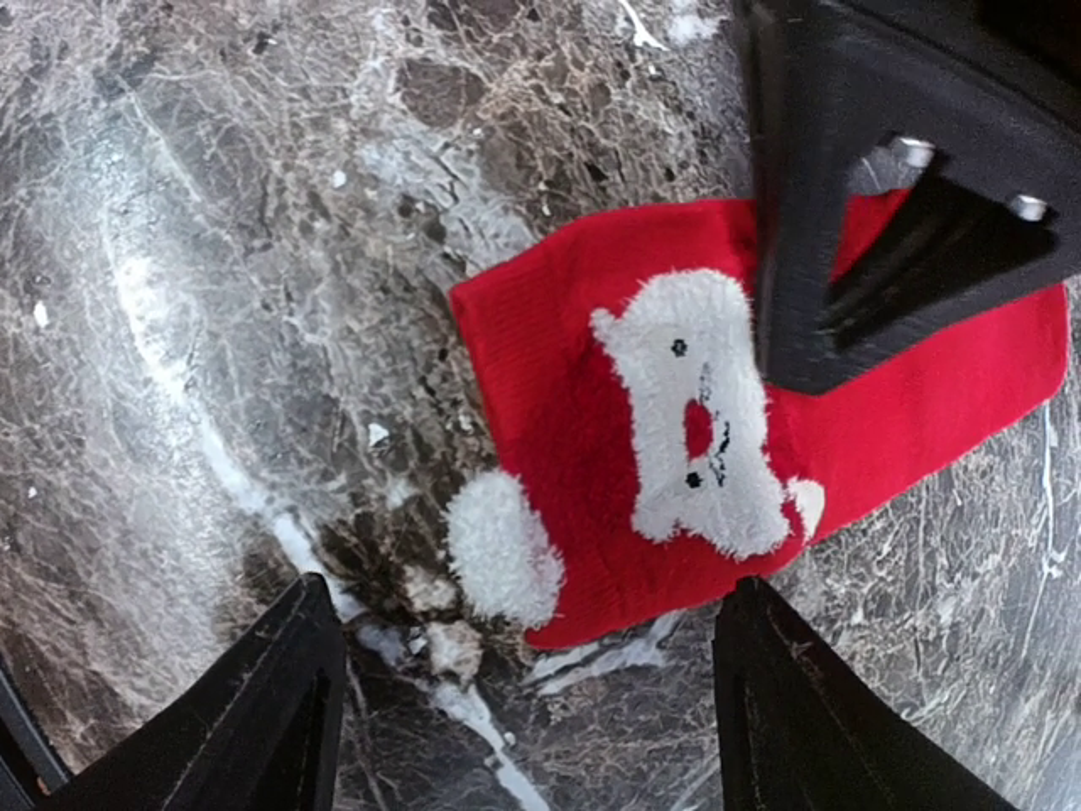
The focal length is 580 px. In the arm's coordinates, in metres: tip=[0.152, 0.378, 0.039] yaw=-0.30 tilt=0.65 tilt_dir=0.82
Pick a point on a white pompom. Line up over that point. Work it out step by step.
White pompom: at (502, 549)
Where the gripper would land: (496, 573)
Offset right in the picture ≈ 0.002 m
Offset up in the picture ≈ 0.005 m
Picture right, in the arm's axes = (cos(yaw), sin(yaw)) = (cos(-0.30), sin(-0.30)) = (0.955, -0.296)
Picture up, in the arm's axes = (-sin(yaw), cos(yaw)) = (0.296, 0.955)
Move = offset right × picture right + offset up × picture up = 0.002 × (0.955, -0.296) + 0.005 × (0.296, 0.955) = (0.003, 0.004) m
New position = tip + move = (0.152, 0.378) + (0.003, 0.004) = (0.155, 0.382) m
Distance to move = √(0.003² + 0.004²) = 0.005 m
Lined up before moving (within 0.02 m)? 0.005 < 0.02, so yes
